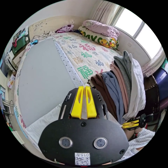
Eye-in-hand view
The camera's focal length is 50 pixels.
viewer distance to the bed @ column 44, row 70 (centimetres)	33
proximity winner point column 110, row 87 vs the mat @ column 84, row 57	point column 110, row 87
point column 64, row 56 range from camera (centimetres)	44
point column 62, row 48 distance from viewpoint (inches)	20
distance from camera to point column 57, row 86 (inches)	12
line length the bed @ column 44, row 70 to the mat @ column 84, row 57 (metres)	0.43
